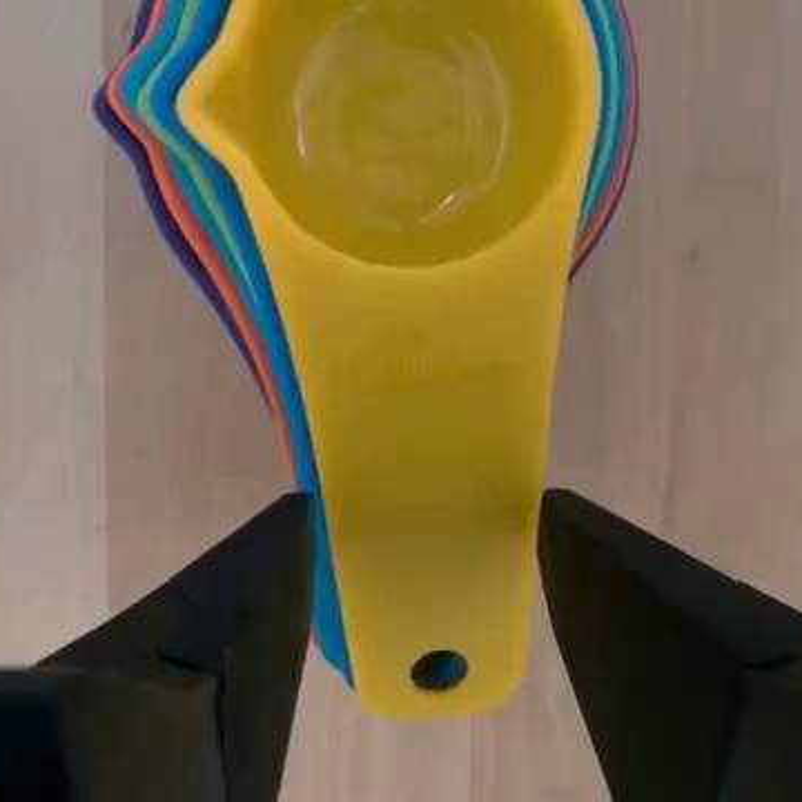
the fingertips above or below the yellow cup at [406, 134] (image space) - below
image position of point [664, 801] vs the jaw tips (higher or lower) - lower
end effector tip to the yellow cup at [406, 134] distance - 6 centimeters
